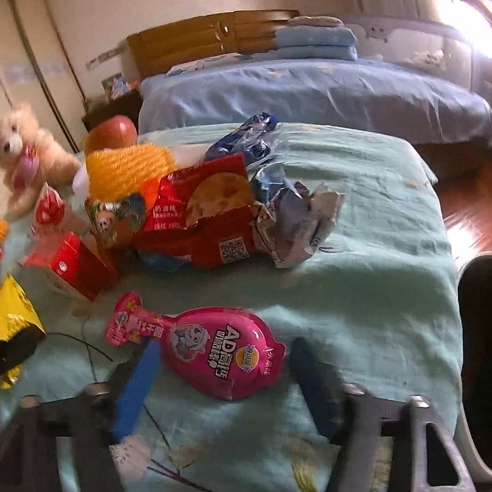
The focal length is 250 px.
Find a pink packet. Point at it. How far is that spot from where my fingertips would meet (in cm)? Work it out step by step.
Where the fingertips would meet: pixel (224, 345), depth ≈ 12.9 cm
Pink packet: pixel (222, 351), depth ≈ 11.0 cm
Ahead = object depth - fingertip depth = 11.0 - 12.9 = -1.9 cm
Right of the fingertips ≈ -0.1 cm
Down from the fingertips ≈ -0.3 cm
Straight-line distance = √(ahead² + right² + down²) = √((-1.9)² + (-0.1)² + (-0.3)²) = 1.9 cm
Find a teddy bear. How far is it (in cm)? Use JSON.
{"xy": [41, 162], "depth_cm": 33.5}
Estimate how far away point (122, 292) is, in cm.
17.0
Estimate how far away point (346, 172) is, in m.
0.196
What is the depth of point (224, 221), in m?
0.139
